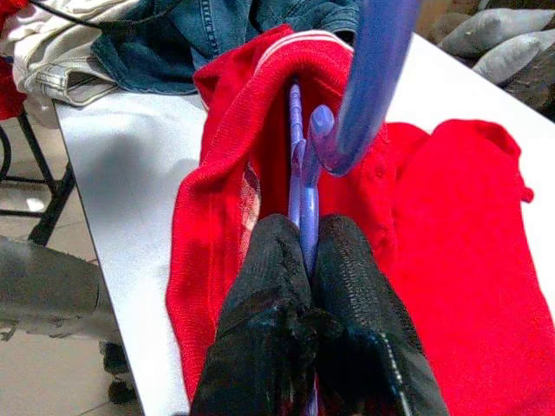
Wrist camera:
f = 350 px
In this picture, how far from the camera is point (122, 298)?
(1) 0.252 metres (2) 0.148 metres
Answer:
1
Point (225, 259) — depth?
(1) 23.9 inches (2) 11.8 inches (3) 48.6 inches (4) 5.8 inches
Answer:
4
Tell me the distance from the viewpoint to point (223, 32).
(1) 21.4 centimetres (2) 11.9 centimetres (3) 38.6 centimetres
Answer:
3
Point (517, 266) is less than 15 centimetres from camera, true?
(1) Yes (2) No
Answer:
2
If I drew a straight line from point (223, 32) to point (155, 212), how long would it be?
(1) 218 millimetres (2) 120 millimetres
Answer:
1
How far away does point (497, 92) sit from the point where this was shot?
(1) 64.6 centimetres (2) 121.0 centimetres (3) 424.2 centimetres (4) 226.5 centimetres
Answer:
1
